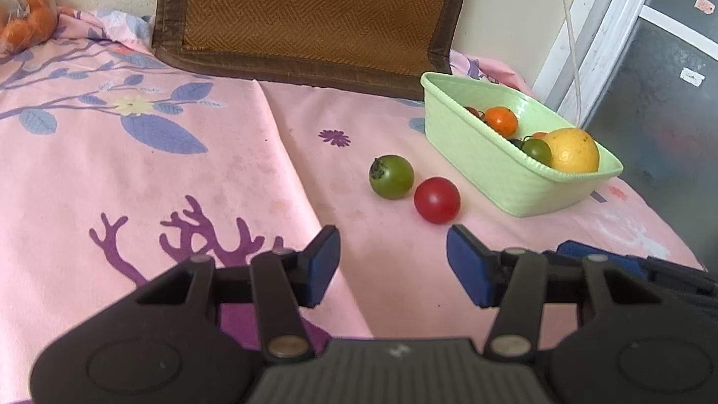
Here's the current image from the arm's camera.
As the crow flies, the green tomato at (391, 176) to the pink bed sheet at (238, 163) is 0.097 m.
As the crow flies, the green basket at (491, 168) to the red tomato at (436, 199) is 0.070 m.
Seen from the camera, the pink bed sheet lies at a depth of 0.221 m.
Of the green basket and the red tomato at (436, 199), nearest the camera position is the red tomato.
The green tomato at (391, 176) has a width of 0.029 m.
